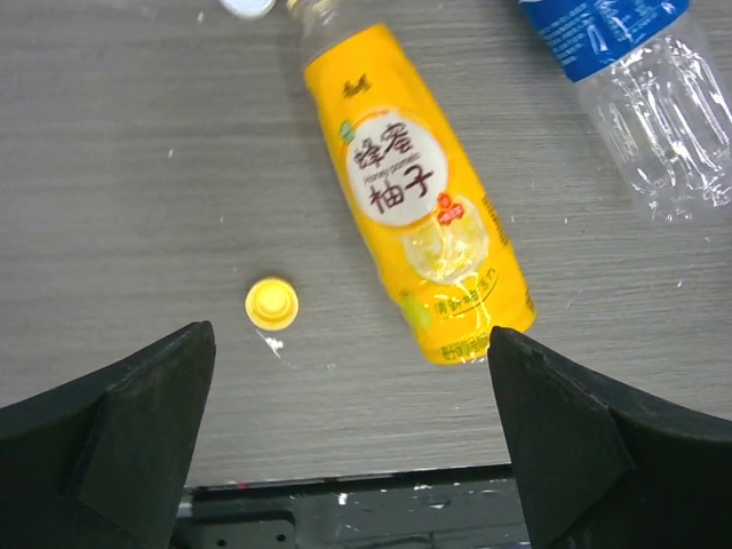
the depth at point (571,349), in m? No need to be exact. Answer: 0.33
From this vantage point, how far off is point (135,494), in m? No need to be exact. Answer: 0.10
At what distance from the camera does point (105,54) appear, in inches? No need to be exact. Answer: 10
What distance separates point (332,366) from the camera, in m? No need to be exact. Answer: 0.32
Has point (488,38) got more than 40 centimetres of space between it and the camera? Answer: no
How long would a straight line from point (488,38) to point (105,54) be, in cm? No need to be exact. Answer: 21
